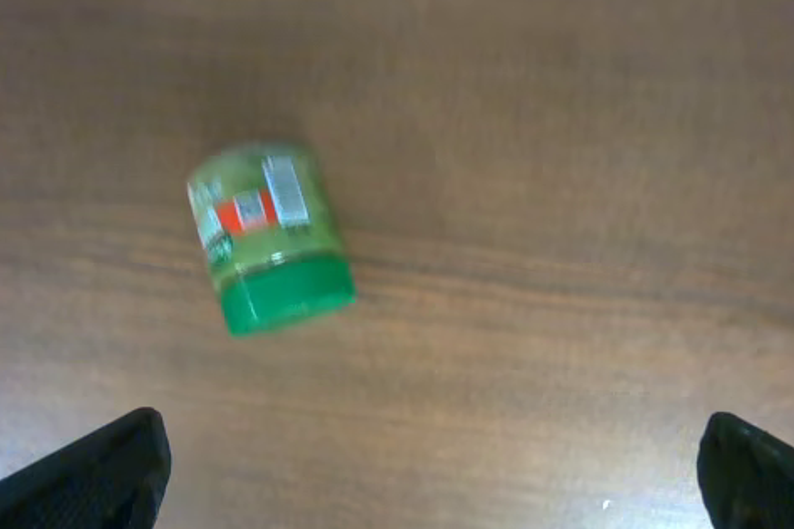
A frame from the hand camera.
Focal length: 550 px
the green-lidded jar estimated length = 8.8 cm.
width of the green-lidded jar in scene = 6.1 cm.
the green-lidded jar depth value = 25.5 cm.
